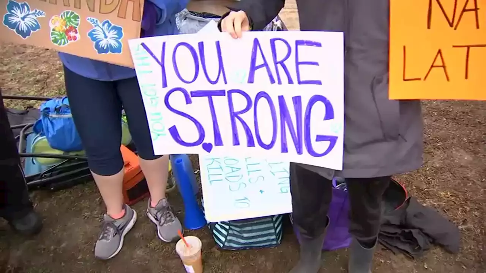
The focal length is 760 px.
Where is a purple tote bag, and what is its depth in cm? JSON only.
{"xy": [336, 221], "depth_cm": 309.2}
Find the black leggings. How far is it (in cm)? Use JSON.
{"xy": [108, 120], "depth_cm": 285.4}
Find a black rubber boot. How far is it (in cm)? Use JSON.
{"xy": [310, 254], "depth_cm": 289.5}
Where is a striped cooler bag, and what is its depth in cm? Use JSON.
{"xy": [248, 233], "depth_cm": 309.2}
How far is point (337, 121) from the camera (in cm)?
236.5
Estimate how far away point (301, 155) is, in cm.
246.0
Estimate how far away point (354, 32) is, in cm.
227.0
